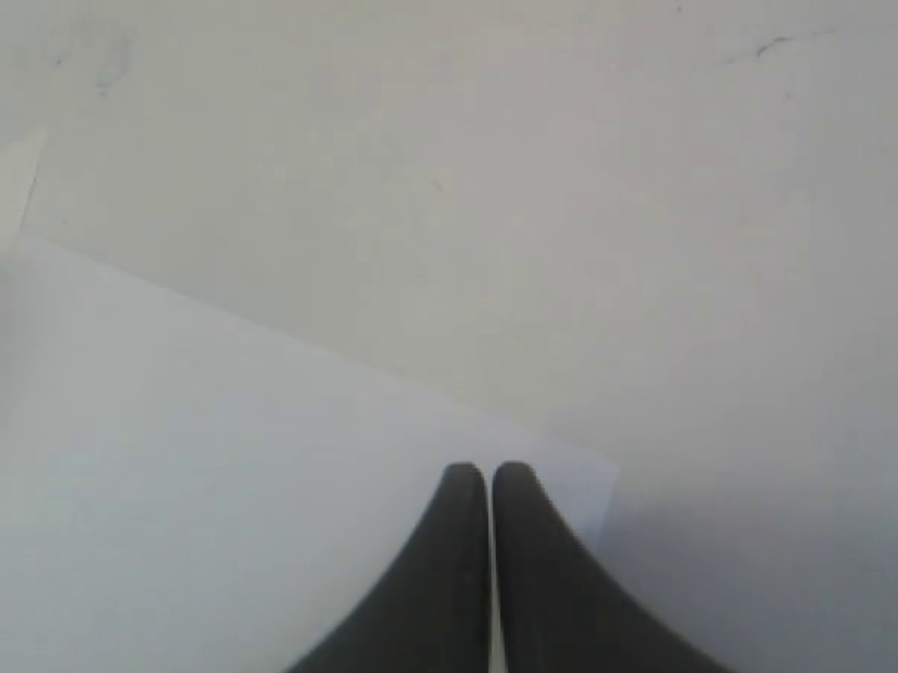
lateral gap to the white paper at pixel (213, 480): left: 5.9 centimeters
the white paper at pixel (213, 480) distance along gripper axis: 4.2 centimeters
